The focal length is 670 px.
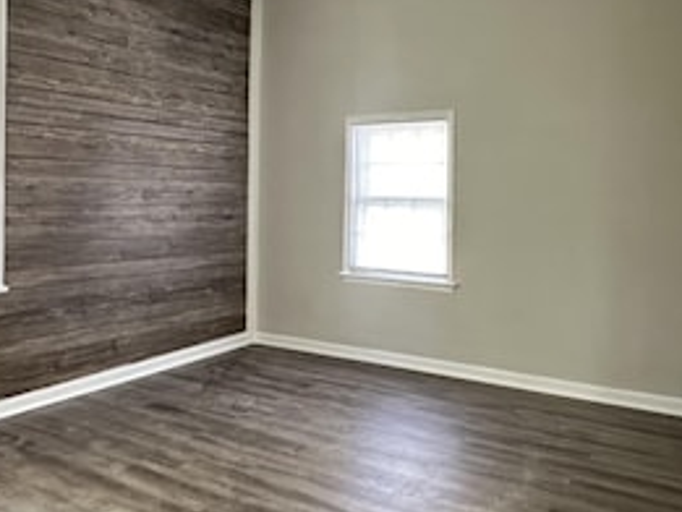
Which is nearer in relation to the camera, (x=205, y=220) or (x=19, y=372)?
(x=19, y=372)

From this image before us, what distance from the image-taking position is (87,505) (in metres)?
3.06

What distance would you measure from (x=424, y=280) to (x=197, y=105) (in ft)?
7.31

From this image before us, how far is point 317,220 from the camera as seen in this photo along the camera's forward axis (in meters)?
5.60

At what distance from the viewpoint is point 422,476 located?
10.7ft

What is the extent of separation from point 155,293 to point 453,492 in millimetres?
2810

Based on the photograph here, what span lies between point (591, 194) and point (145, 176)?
310cm

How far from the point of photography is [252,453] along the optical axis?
3587 mm

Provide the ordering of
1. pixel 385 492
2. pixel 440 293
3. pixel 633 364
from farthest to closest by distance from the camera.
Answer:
pixel 440 293
pixel 633 364
pixel 385 492

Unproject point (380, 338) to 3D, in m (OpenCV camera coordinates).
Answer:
(0.33, 0.60, 5.32)

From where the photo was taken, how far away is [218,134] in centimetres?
550

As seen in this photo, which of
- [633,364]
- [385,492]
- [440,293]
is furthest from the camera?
[440,293]

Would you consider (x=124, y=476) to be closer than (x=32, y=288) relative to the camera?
Yes

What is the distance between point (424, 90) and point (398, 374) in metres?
2.11

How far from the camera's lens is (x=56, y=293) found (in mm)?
4420

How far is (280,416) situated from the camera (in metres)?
4.14

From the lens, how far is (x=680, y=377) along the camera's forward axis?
405 cm

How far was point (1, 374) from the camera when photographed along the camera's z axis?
418 centimetres

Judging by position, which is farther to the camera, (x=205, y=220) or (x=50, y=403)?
(x=205, y=220)

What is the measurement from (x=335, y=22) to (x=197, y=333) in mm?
2717

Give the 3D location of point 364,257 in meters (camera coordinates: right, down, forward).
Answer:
(0.21, -0.03, 5.43)

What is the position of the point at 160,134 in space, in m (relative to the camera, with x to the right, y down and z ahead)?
(-1.30, -0.93, 4.98)

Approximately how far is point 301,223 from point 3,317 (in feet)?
7.70
